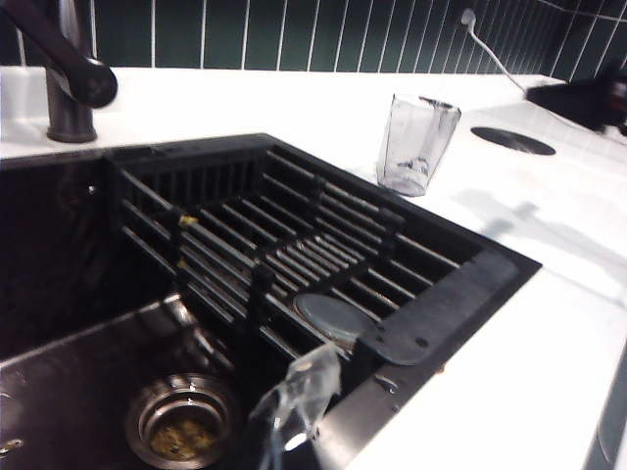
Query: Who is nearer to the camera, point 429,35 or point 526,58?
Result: point 429,35
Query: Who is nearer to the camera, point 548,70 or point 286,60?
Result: point 286,60
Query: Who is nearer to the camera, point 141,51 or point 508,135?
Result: point 141,51
